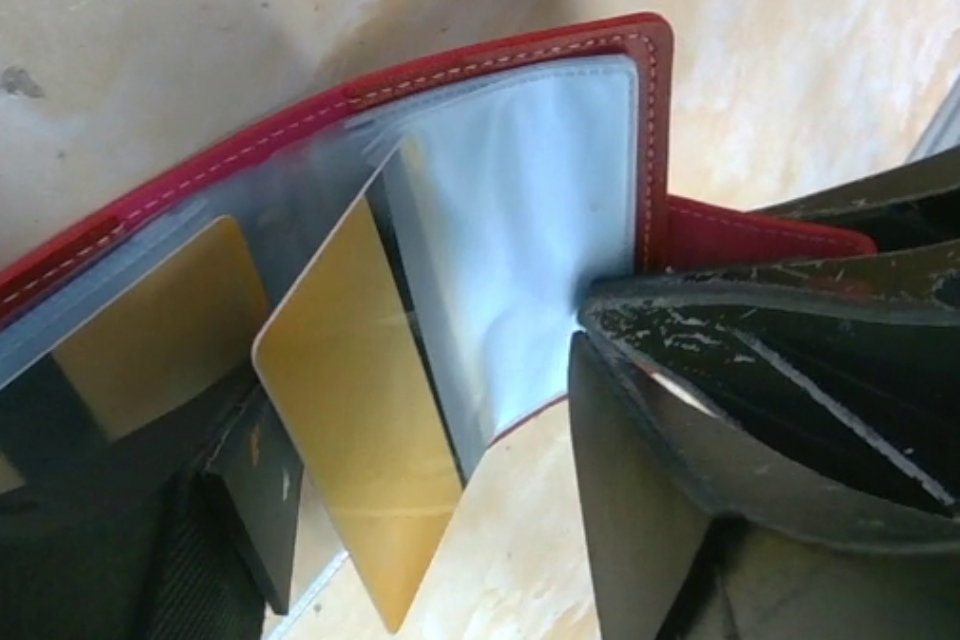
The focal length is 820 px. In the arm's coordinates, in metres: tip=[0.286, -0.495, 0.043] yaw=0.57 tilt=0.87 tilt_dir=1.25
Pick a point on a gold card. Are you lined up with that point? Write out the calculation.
Gold card: pixel (339, 363)
Spot straight below the gripper: (421, 345)
Error right in the picture ≈ -0.022 m
Error up in the picture ≈ 0.007 m, ignoring height (the point only appears below the landing spot because of the viewpoint)
Picture right, in the arm's axes = (cos(yaw), sin(yaw)) = (cos(0.57), sin(0.57)) = (0.842, 0.540)
Picture up, in the arm's axes = (-sin(yaw), cos(yaw)) = (-0.540, 0.842)
Move = error right · picture right + error up · picture up = -0.022 · (0.842, 0.540) + 0.007 · (-0.540, 0.842) = (-0.022, -0.006) m
Goal = tip + move = (0.286, -0.495) + (-0.022, -0.006) = (0.264, -0.501) m
Length of the move = √((-0.022)² + (-0.006)²) = 0.023 m
Lined up (within 0.02 m)? 0.023 ≥ 0.02, so no
